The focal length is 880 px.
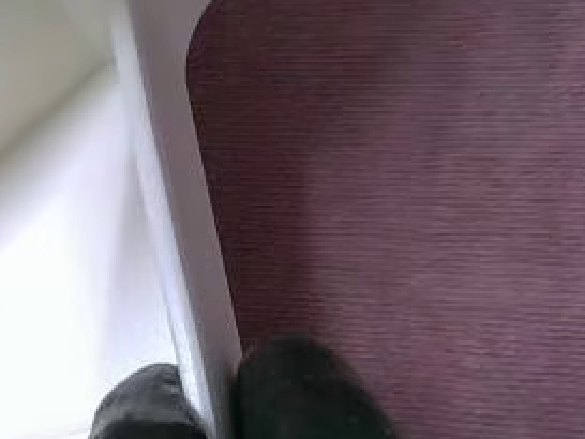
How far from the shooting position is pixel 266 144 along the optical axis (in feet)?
0.52

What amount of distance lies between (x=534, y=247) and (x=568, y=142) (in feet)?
0.06

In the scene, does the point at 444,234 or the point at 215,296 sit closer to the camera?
the point at 215,296

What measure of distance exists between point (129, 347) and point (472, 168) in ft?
0.20

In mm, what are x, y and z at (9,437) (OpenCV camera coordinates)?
(-47, 36, 140)

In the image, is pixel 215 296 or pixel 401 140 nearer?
pixel 215 296

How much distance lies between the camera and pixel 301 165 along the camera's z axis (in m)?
0.16

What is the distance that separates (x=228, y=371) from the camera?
0.09 meters

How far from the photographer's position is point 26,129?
15.2 cm

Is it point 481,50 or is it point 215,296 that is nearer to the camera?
point 215,296

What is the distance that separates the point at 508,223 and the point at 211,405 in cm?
7.9

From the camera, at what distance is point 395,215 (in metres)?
0.15

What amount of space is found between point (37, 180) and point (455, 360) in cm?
7.6

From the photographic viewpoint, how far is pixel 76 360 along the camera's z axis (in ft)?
0.46

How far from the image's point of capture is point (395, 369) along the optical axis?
0.459ft

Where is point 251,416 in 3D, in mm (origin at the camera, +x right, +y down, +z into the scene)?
(-4, 17, 76)

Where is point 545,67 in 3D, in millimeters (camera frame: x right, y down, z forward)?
(40, -24, 154)

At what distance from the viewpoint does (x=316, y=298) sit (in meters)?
0.15

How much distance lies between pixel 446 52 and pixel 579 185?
3.2cm

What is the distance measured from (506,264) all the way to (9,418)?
0.277ft

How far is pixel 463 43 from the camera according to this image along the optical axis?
0.16m
